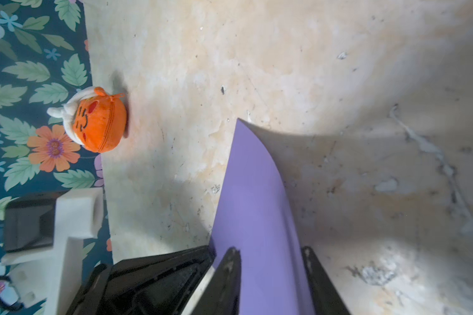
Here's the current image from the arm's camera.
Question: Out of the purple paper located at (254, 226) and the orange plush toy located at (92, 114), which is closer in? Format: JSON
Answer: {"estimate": "purple paper"}

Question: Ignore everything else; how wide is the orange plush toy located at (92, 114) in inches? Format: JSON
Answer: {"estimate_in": 4.0}

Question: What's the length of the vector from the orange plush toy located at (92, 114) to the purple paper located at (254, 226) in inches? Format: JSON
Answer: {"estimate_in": 11.8}

